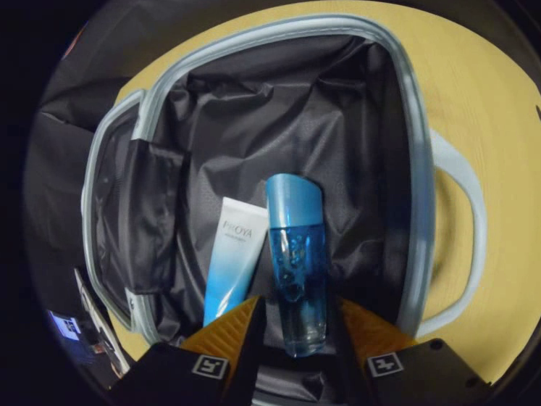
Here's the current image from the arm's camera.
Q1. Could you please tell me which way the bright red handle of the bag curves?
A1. The bag's handle is actually a pale grey-blue rather than bright red, and it curves outward on the right side.

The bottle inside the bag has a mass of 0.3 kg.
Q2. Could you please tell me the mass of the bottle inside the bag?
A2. The bottle has a mass of 0.3 kg.

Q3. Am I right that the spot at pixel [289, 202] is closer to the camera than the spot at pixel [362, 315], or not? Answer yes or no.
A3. No

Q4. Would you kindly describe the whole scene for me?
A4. An open bag with a dark lining, pale trim and a pale handle sits on a yellowish surface. Inside it are a blue, partly see-through bottle and a tube that fades from white to blue. The black and orange fingers of a gripper reach in from the bottom of the view.

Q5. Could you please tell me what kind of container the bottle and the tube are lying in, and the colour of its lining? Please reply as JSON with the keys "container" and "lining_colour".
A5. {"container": "open bag", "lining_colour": "black"}

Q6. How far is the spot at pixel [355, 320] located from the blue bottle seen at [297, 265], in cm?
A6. 5.3 centimetres

